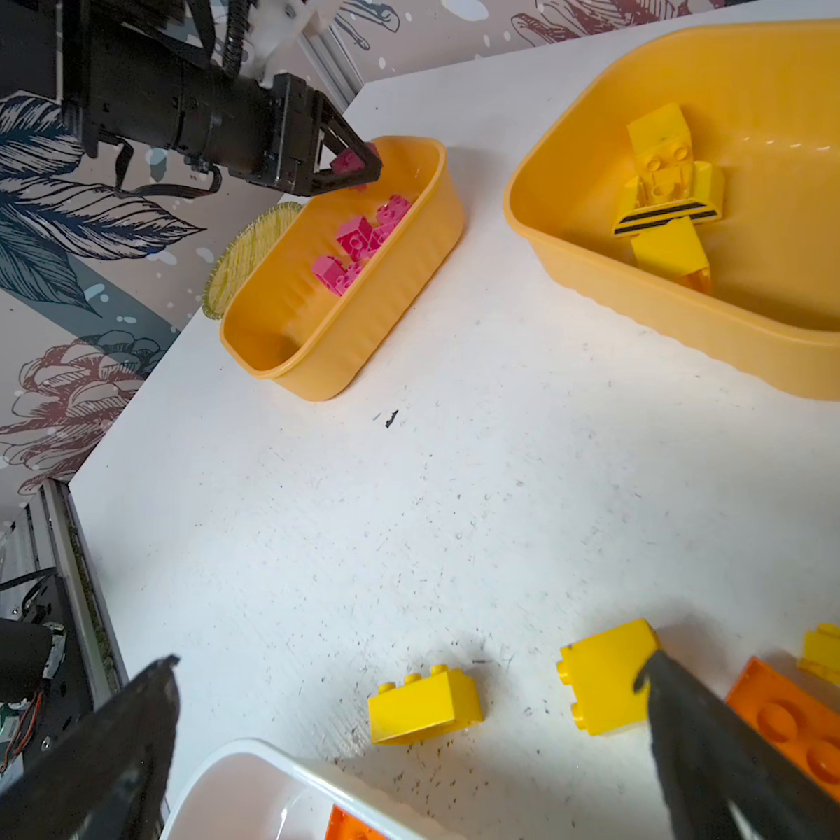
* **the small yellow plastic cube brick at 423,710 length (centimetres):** 5
